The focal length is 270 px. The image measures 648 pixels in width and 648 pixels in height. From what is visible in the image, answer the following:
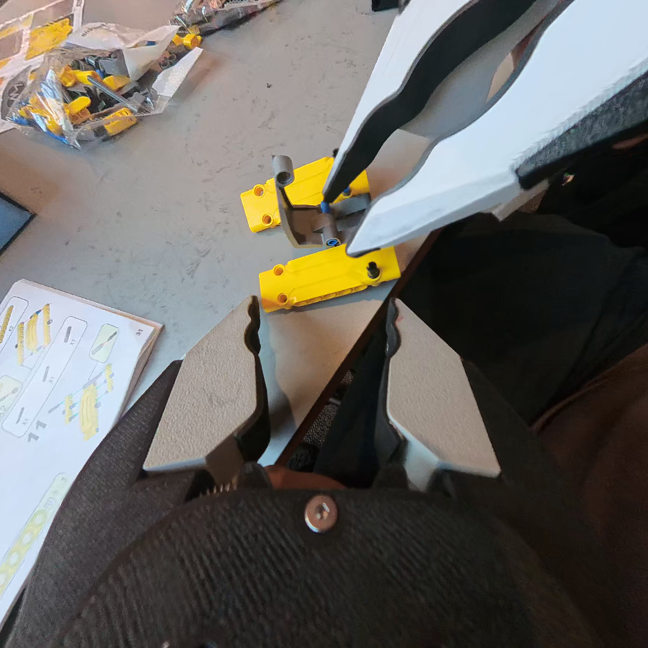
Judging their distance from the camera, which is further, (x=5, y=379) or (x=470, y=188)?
(x=5, y=379)

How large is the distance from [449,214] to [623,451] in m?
0.148

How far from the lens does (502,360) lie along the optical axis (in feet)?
0.697

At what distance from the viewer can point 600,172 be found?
541mm

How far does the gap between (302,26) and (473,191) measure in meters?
0.248

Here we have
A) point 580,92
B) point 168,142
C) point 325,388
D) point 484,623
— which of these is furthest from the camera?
point 168,142

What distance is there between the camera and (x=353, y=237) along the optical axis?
11.6cm

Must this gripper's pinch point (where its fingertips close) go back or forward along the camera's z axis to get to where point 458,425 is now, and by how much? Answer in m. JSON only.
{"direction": "back", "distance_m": 0.082}

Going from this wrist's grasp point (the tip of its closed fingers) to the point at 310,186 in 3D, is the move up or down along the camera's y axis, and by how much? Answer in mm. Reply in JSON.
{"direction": "up", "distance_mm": 60}

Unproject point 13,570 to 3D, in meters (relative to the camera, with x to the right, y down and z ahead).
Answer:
(-0.146, 0.116, 0.128)

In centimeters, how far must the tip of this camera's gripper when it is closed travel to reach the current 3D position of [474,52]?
11.2

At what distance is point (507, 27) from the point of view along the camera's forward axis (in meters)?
0.084

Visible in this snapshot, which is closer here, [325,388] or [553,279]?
[325,388]

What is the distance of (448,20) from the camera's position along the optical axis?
8.2 centimetres

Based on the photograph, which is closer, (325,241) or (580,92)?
(580,92)

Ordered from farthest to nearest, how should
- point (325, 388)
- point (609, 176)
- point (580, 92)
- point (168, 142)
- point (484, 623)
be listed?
point (609, 176)
point (168, 142)
point (325, 388)
point (580, 92)
point (484, 623)

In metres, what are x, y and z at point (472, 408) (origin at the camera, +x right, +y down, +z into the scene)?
(0.041, 0.023, 0.074)

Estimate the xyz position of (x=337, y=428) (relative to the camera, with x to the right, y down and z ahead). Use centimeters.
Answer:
(1.1, 8.9, 23.1)

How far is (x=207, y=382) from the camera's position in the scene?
82mm

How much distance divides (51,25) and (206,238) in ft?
1.172

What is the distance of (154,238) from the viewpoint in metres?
0.181

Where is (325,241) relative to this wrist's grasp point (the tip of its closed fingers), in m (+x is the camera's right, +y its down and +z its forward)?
(0.001, -0.026, -0.016)

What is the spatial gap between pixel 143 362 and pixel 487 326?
246 millimetres

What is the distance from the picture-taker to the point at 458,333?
0.753 ft

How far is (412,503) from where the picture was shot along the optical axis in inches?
2.01

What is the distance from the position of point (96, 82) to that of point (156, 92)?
0.150 feet
